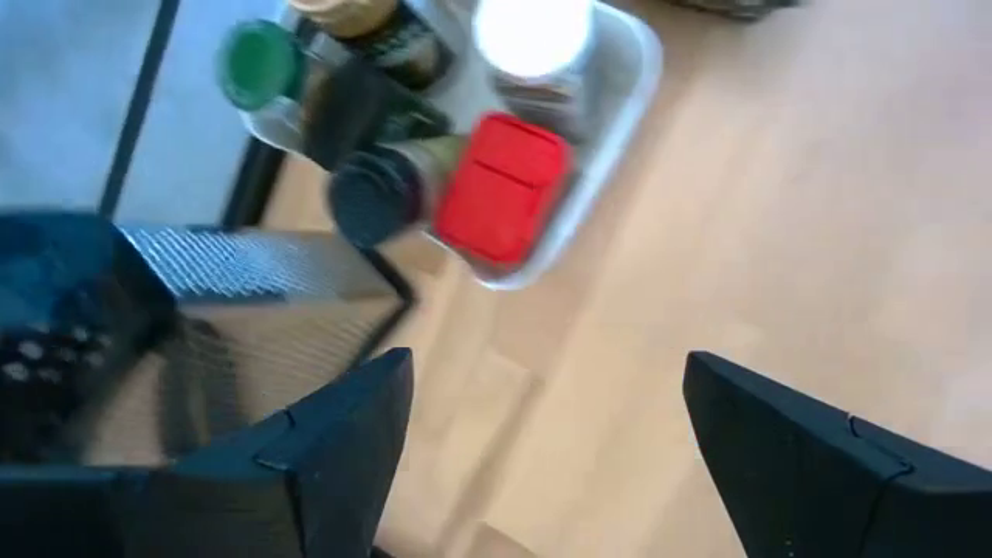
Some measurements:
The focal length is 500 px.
1. Is nudging the black-capped bottle seen at (369, 197) to the left in the camera frame the way to close the gap between it and the gripper?
[A] no
[B] yes
A
2. If you scanned the image starting at its right edge, which would you reach last, the black-capped bottle seen at (369, 197) or the white-lidded jar seen at (532, 31)?
[A] the black-capped bottle
[B] the white-lidded jar
A
3. To separate the white-lidded jar seen at (532, 31) from the grater by inserting the gripper between them, on which side of the grater does it enter in the image, left or right?
[A] left
[B] right
B
4. Seen from the camera, to align the gripper with the grater, should I move the grater left or right?
[A] right
[B] left
A
5. To make the green-lidded jar seen at (254, 62) bump the red packet seen at (499, 185) by a sideways shove, should the shove go rightward or leftward, as the camera sees it?
[A] rightward
[B] leftward
A
